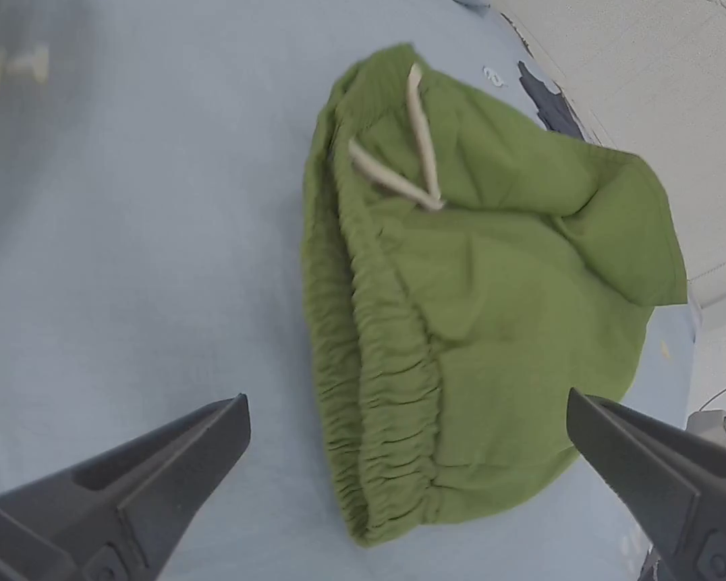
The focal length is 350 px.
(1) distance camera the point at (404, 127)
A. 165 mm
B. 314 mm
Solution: A
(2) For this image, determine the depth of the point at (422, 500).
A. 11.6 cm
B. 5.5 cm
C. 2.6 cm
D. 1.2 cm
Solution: A
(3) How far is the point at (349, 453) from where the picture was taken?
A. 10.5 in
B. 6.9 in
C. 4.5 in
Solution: C
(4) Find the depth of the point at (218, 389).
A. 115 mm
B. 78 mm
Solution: A
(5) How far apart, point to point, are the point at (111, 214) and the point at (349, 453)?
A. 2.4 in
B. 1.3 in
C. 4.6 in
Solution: C
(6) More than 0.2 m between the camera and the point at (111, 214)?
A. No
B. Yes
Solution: A
